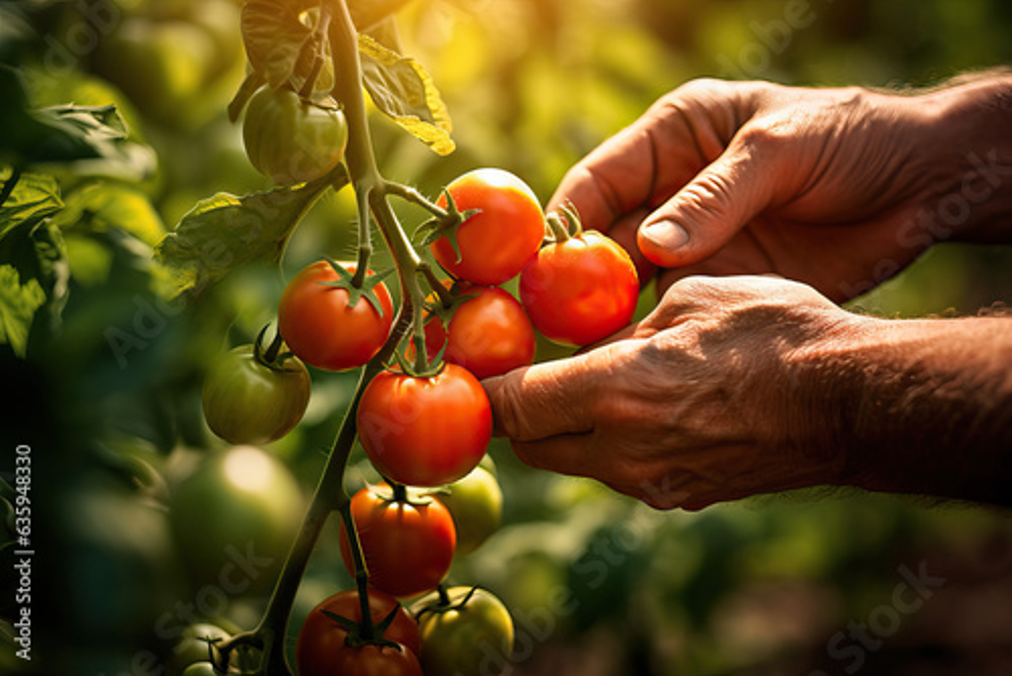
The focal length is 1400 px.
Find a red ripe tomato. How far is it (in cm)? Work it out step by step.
Pixel: (426, 426)
Edges: (359, 430), (490, 421)
Span in pixels = sqrt((490 - 359)^2 + (430 - 421)^2) = 131 px
Physical span ≈ 5.1 cm
Distance = focal length * physical span / span in pixels = 1400 * 5.1 / 131 = 54.5 cm
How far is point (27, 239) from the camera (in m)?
0.57
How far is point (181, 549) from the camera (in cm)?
61.0
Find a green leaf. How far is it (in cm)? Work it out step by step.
Pixel: (233, 233)
Edges: (166, 268), (345, 177)
Span in pixels = sqrt((345 - 166)^2 + (268 - 177)^2) = 201 px
Physical span ≈ 8.0 cm
Distance = focal length * physical span / span in pixels = 1400 * 8.0 / 201 = 55.7 cm
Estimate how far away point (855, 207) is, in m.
0.83
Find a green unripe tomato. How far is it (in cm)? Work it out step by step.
Pixel: (235, 519)
Edges: (217, 587), (254, 448)
Span in pixels = sqrt((254 - 217)^2 + (587 - 448)^2) = 144 px
Physical span ≈ 6.3 cm
Distance = focal length * physical span / span in pixels = 1400 * 6.3 / 144 = 61.2 cm
